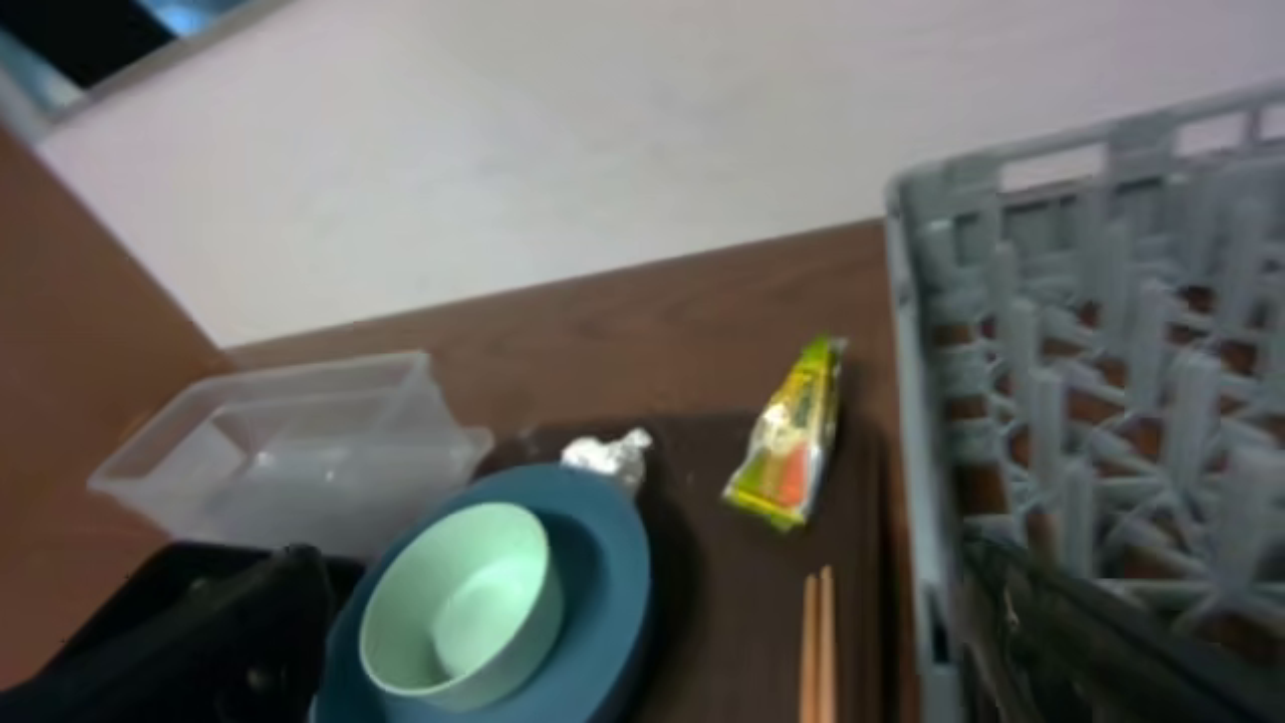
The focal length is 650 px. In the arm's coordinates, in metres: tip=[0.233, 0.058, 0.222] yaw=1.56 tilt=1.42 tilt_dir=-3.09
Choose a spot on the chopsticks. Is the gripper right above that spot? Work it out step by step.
Chopsticks: pixel (814, 647)
Spot straight below the gripper: below the picture
Offset right in the picture ~ -0.002 m
Offset up in the picture ~ 0.121 m
Picture right, in the arm's axes = (cos(yaw), sin(yaw)) = (cos(1.56), sin(1.56)) = (0.011, 1.000)
Picture up, in the arm's axes = (-sin(yaw), cos(yaw)) = (-1.000, 0.011)
Move = offset right * picture right + offset up * picture up = -0.002 * (0.011, 1.000) + 0.121 * (-1.000, 0.011) = (-0.121, -0.001) m
New position = tip + move = (0.233, 0.058) + (-0.121, -0.001) = (0.112, 0.057) m
Distance to move = sqrt((-0.121)**2 + (-0.001)**2) = 0.121 m
Lined up (within 0.02 m)? 0.121 >= 0.02, so no
